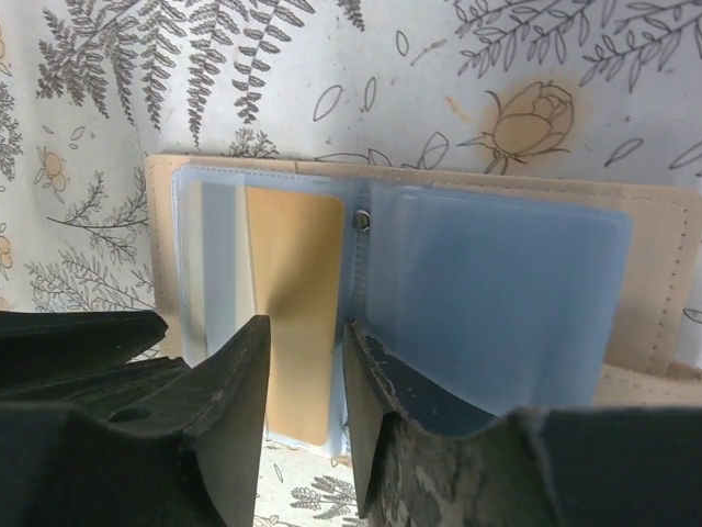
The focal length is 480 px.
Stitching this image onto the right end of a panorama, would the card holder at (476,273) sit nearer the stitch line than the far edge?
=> no
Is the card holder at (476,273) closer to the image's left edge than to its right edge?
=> no
